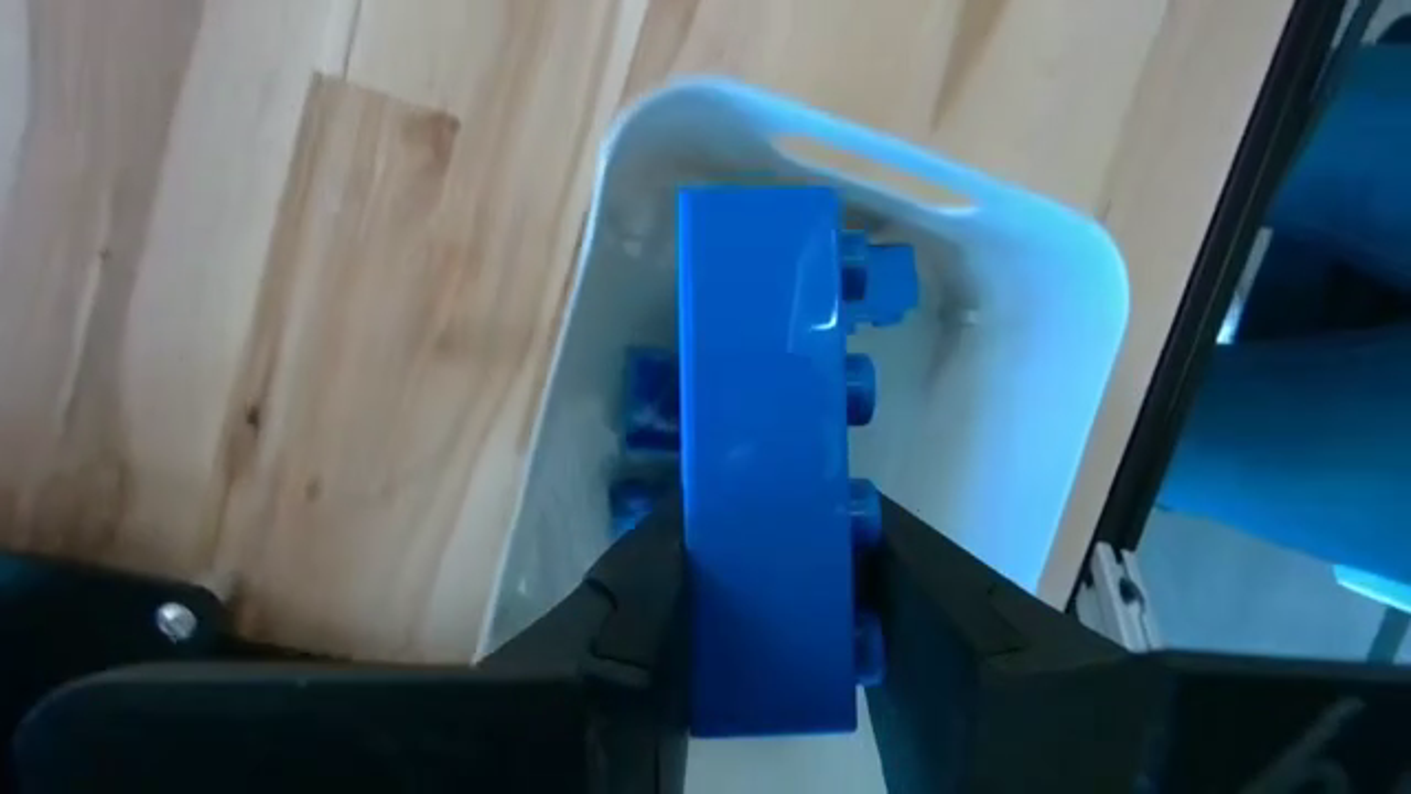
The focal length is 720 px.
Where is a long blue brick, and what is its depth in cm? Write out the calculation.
Position in the image: (759, 442)
Endpoints: (757, 188), (771, 733)
Size in pixels = √((771 − 757)² + (733 − 188)²) = 545 px
True size ≈ 6.5 cm
Depth = focal length × true size / size in pixels = 720 × 6.5 / 545 = 8.6 cm
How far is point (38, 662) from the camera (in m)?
0.22
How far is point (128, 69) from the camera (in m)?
0.21
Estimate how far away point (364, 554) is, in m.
0.25
